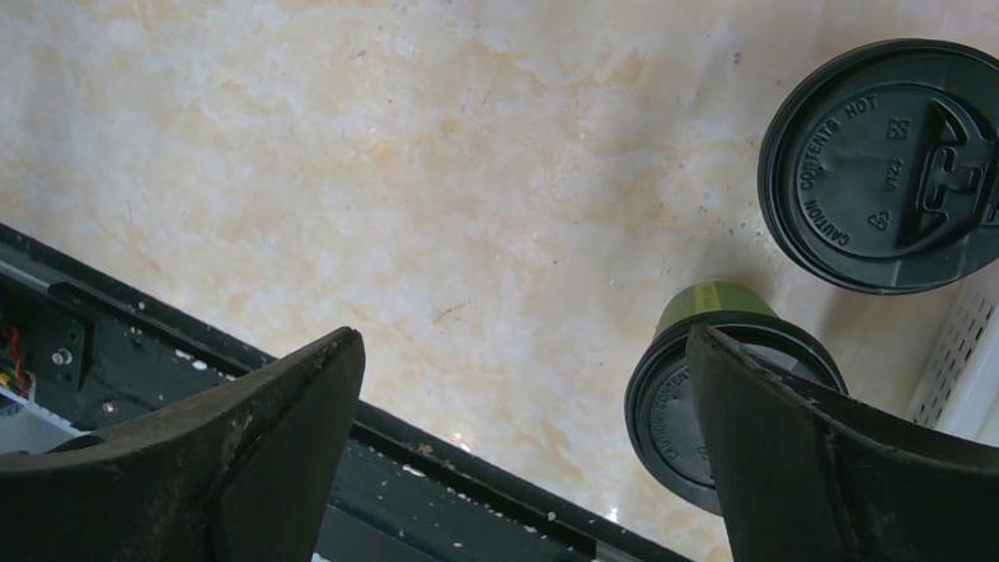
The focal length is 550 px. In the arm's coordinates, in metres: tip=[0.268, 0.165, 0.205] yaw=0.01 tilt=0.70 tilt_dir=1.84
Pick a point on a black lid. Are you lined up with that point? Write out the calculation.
Black lid: pixel (908, 149)
Going straight down, the gripper lands at: (599, 234)
Offset right in the picture ≈ 0.116 m
Offset up in the picture ≈ 0.051 m
Picture right, in the arm's axes = (cos(yaw), sin(yaw)) = (cos(0.01), sin(0.01)) = (1.000, 0.010)
Picture up, in the arm's axes = (-sin(yaw), cos(yaw)) = (-0.010, 1.000)
Move = offset right × picture right + offset up × picture up = 0.116 × (1.000, 0.010) + 0.051 × (-0.010, 1.000) = (0.115, 0.052) m
Target = tip + move = (0.268, 0.165) + (0.115, 0.052) = (0.383, 0.217) m
Length of the move = √(0.115² + 0.052²) = 0.126 m
Lined up (within 0.02 m)? 0.126 ≥ 0.02, so no
